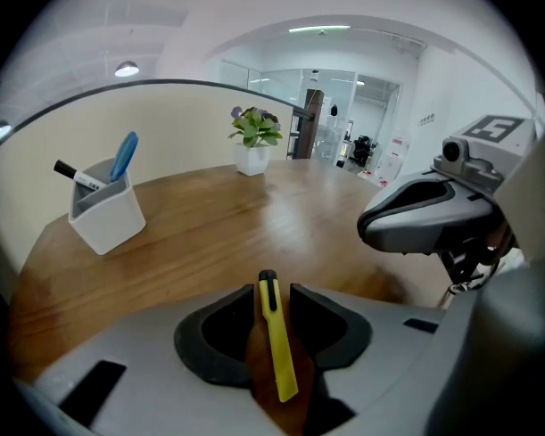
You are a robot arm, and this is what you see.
Compute the norm of the vector from the slim yellow utility knife at x=276, y=341 to the surface at x=371, y=185. (in inches) Leave out the unit.
19.2
Give the range difference of the surface at x=212, y=136 relative to the wooden table at x=209, y=232. (in inches) Leave out the unit.
11.2
the slim yellow utility knife at x=276, y=341 or the surface at x=385, y=278 nearer to camera
slim yellow utility knife at x=276, y=341
What's the camera's distance to the surface at x=265, y=243, in inches? Leave out the unit.
6.0
